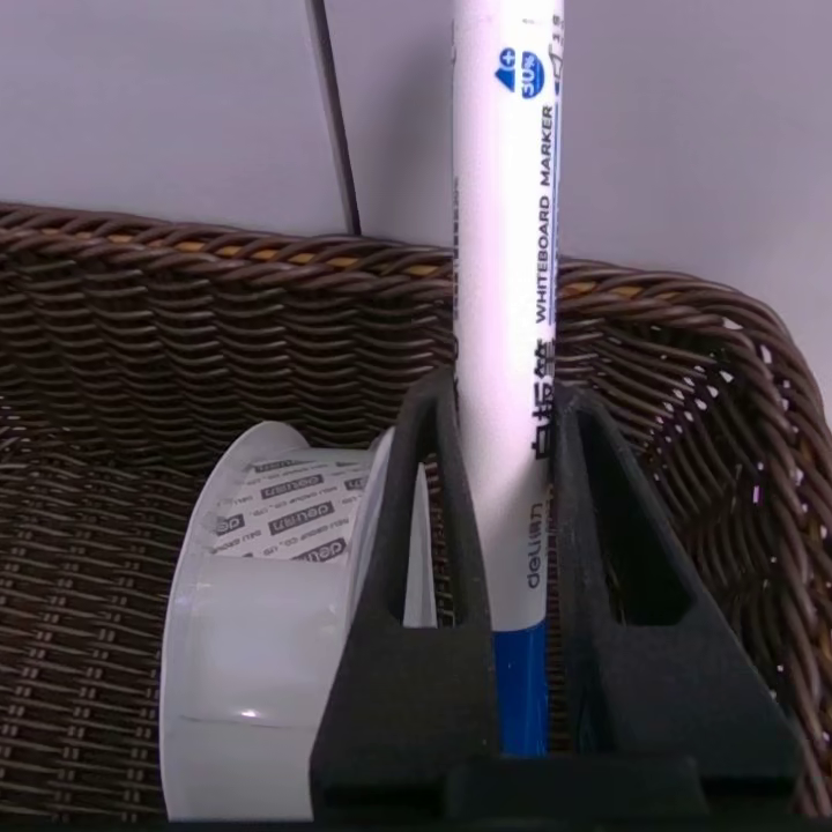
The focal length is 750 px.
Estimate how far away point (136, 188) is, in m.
0.202
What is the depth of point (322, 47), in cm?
15.7
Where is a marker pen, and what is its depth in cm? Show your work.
Pixel: (509, 230)
Edges: (455, 377), (554, 377)
Size in the image = 554 - 455 = 99 px
Actual size ≈ 1.5 cm
Distance from the camera = focal length · actual size / size in the image = 750 · 1.5 / 99 = 11.4 cm
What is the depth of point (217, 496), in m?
0.158
